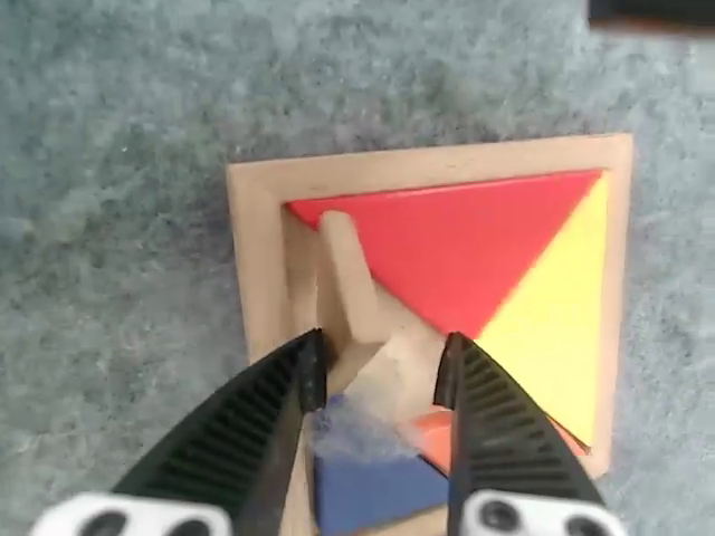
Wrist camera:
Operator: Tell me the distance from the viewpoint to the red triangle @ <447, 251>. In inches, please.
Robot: 5.5
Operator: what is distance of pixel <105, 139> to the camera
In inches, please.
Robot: 4.3
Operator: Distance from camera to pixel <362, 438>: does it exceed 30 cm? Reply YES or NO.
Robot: NO
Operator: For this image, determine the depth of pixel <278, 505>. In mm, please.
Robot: 96
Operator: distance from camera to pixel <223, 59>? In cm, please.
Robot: 11.5
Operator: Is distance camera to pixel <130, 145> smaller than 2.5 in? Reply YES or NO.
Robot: NO
